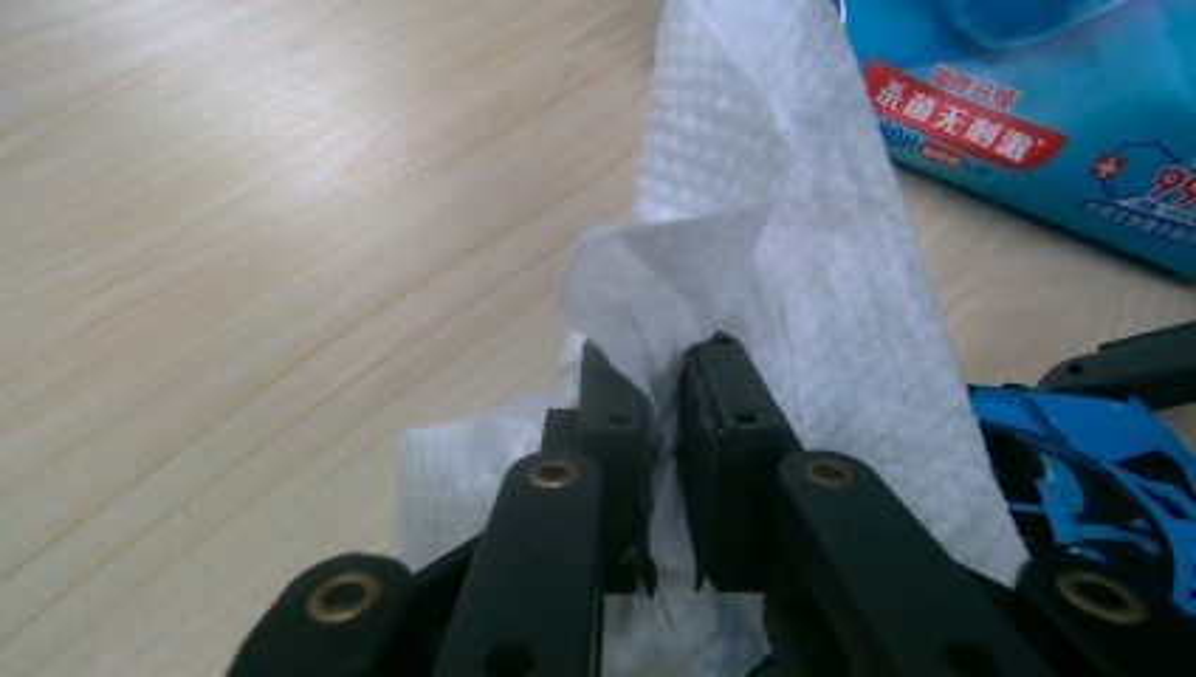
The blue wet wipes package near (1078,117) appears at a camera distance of 17 centimetres.
